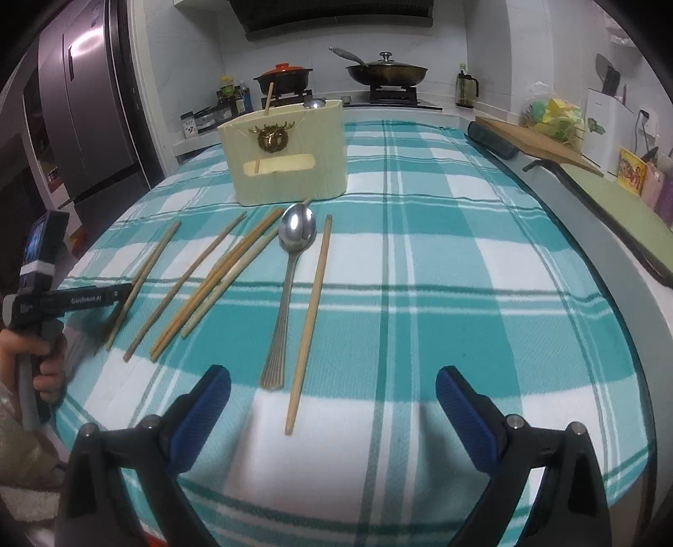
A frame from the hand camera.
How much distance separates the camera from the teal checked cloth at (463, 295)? 7.6 in
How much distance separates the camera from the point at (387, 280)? 8.4 in
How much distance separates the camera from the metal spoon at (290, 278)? 8.9 in
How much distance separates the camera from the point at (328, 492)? 4.2 in
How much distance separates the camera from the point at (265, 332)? 7.5 in
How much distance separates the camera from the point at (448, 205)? 11.5 in
